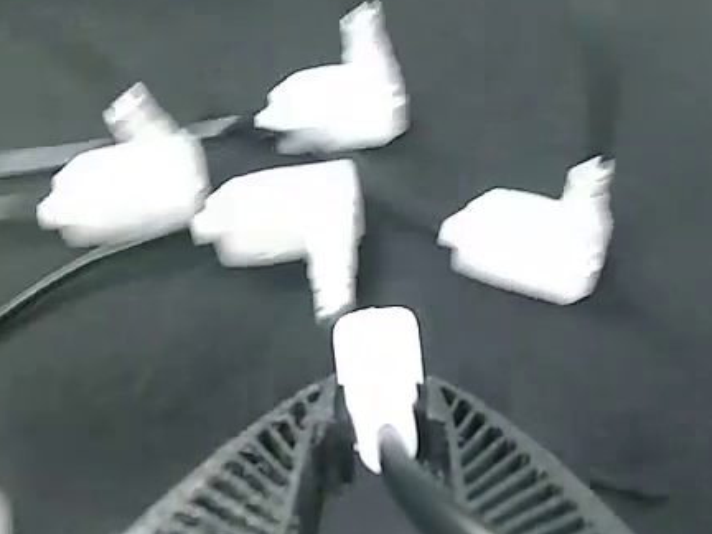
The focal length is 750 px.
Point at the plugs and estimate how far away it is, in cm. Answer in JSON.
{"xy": [289, 213], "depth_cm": 27.0}
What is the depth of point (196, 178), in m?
0.291
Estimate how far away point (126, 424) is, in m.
0.244
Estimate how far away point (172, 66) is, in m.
0.328
